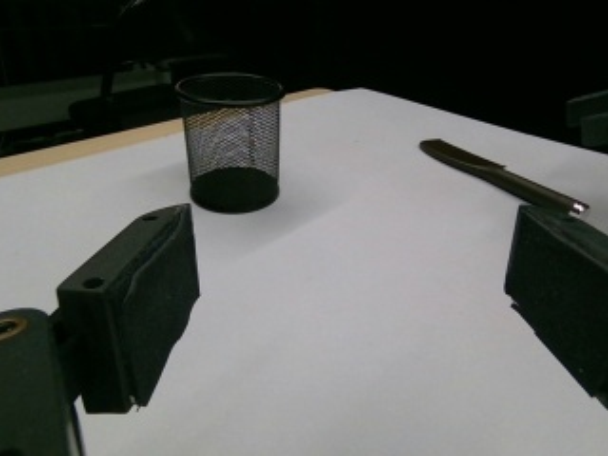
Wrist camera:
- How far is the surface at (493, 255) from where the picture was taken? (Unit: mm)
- Approximately 331 mm
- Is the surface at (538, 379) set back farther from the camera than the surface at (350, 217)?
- No
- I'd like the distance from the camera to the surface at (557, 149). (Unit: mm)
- Approximately 542 mm
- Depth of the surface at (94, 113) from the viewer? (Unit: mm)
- Approximately 1187 mm
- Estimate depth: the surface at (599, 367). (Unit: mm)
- Approximately 75 mm
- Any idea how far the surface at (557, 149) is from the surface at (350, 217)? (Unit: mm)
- Approximately 363 mm
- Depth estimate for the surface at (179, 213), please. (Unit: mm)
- Approximately 98 mm
